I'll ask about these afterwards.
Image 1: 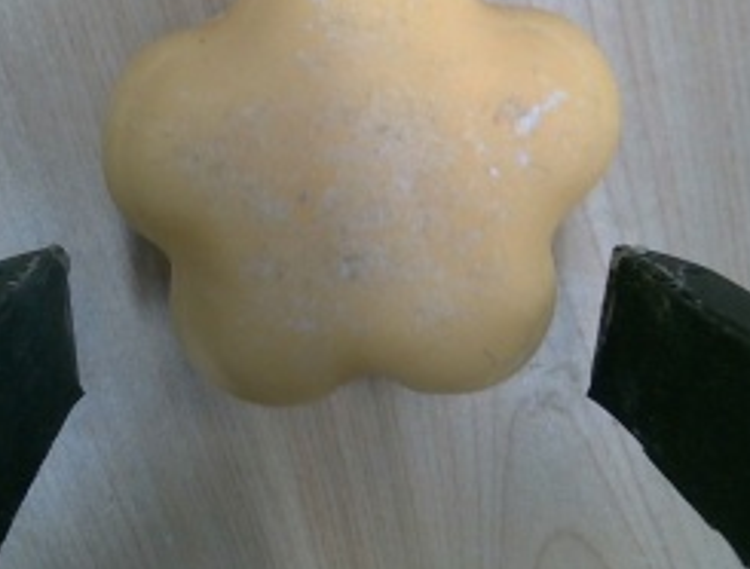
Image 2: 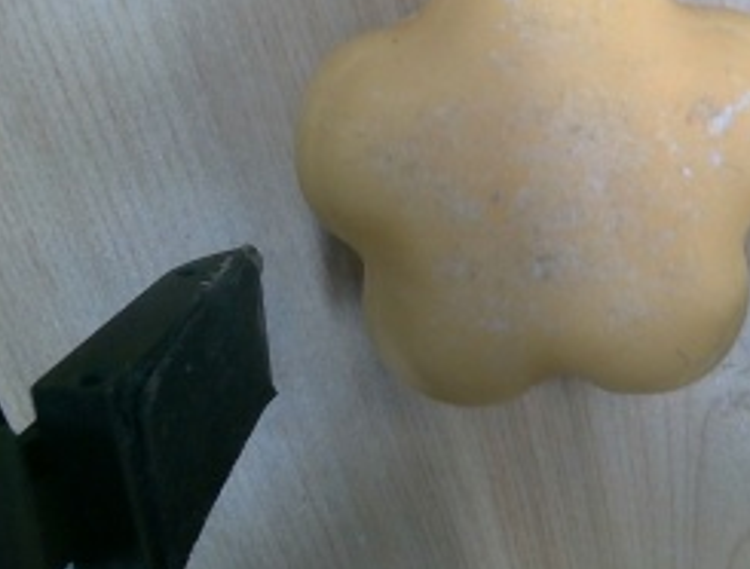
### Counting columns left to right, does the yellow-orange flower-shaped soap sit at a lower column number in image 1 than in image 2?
yes

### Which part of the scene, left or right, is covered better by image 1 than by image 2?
right

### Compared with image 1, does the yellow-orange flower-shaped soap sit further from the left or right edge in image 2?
left

